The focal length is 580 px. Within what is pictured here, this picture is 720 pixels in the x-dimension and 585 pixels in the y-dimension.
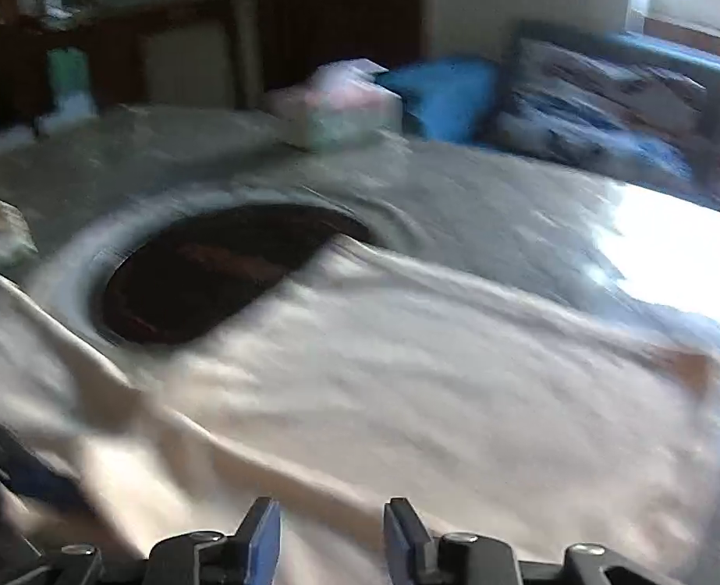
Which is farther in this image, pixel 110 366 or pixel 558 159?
pixel 558 159

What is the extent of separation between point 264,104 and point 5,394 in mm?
2522

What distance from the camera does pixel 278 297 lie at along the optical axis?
1.310 ft

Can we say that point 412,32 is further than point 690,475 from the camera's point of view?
Yes

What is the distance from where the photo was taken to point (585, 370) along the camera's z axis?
1.032ft

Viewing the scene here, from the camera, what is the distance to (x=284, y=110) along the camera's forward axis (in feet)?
2.14

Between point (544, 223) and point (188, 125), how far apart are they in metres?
0.51

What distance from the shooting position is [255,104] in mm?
2651

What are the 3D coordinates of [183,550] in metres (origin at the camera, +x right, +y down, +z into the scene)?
(-0.029, 0.043, 0.087)

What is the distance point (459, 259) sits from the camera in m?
0.44

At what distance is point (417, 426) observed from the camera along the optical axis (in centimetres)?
28.2

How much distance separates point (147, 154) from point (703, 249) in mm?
628

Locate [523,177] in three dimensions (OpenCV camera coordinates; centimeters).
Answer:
(17.0, -12.3, 58.4)

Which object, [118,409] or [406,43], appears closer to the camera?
[118,409]

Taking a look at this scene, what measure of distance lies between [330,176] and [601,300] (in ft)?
1.00

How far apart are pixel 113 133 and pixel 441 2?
165.0 centimetres

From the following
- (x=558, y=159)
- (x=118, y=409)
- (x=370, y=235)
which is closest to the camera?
(x=118, y=409)

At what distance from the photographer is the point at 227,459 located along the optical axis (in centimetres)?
24.5

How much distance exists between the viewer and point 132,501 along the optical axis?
216 mm

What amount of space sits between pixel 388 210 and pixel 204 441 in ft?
1.02

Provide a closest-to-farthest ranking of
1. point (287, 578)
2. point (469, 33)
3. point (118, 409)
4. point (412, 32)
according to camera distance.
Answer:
point (287, 578), point (118, 409), point (469, 33), point (412, 32)

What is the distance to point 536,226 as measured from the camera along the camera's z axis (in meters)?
0.49

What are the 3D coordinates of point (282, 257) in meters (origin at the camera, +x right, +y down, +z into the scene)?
(-0.060, -0.027, 0.449)
